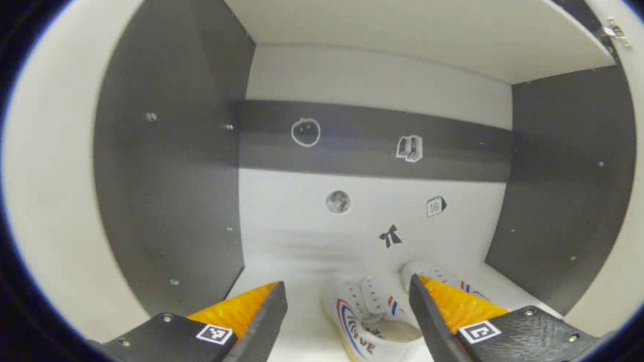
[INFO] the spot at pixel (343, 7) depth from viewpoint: 19.6 cm
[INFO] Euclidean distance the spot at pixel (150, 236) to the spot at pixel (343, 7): 33.1 cm
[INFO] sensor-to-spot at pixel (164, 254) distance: 17.0 cm
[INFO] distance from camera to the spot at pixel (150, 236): 15.2 cm
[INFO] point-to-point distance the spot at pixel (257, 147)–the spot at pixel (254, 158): 2.0 cm
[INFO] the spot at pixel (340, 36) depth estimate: 28.0 cm
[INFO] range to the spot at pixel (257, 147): 34.9 cm
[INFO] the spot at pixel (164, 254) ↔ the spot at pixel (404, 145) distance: 36.9 cm
